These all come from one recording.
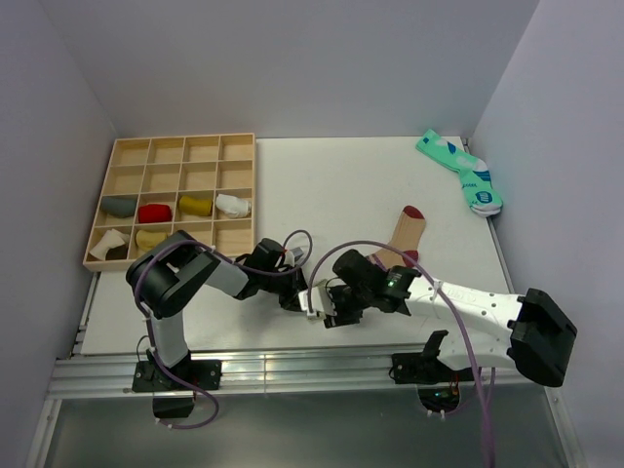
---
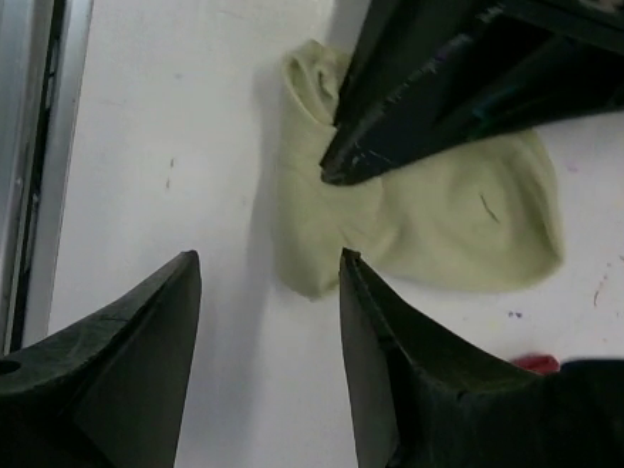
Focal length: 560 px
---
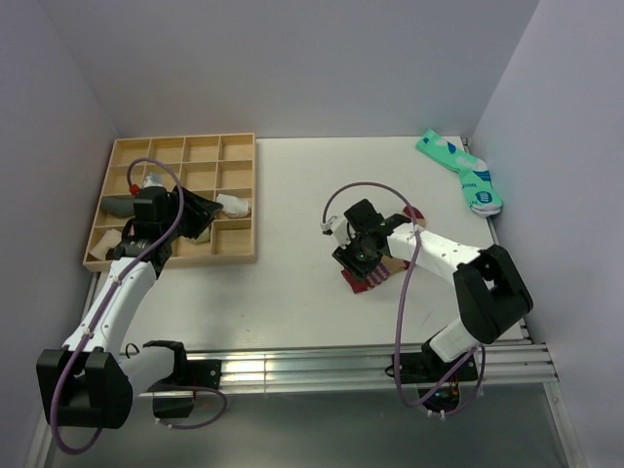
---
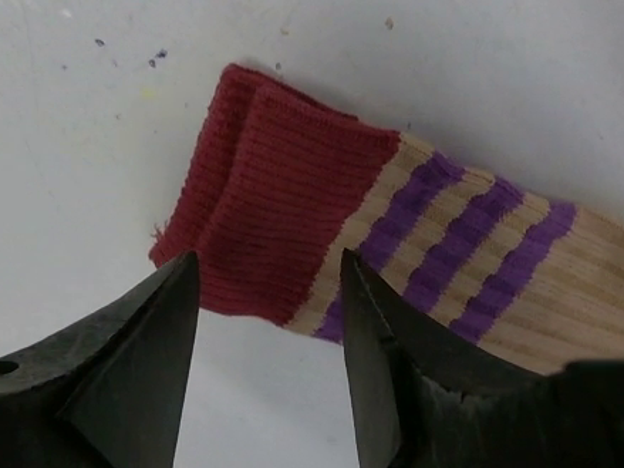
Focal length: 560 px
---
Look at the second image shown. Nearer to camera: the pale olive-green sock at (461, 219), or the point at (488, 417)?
point at (488, 417)
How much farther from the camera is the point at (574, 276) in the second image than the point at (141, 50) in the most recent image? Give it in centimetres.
8.8
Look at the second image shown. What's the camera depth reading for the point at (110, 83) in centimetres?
17.9
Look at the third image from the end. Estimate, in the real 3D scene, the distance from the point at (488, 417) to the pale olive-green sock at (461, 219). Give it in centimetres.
17.1
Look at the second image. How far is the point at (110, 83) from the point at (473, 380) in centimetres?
15.4
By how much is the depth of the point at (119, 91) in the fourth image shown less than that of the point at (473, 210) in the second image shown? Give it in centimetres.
5.6
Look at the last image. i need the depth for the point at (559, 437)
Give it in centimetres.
3.7
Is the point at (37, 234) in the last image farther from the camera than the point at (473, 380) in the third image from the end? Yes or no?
Yes.
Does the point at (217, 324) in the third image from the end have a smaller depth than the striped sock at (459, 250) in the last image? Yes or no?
No.
